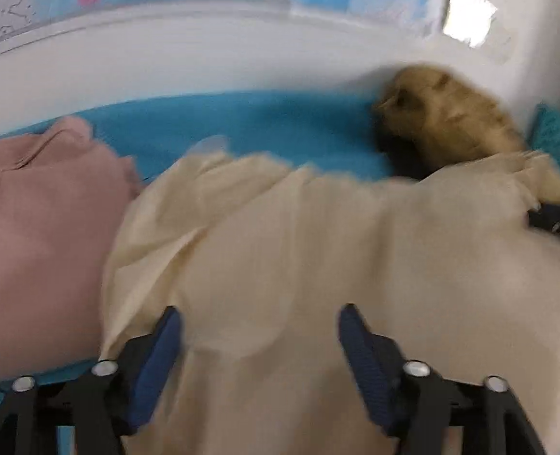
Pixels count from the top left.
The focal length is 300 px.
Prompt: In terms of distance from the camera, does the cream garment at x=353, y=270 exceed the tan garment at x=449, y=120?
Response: No.

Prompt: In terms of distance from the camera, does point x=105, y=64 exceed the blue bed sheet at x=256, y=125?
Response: No.

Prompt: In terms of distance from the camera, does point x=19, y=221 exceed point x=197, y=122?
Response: No.

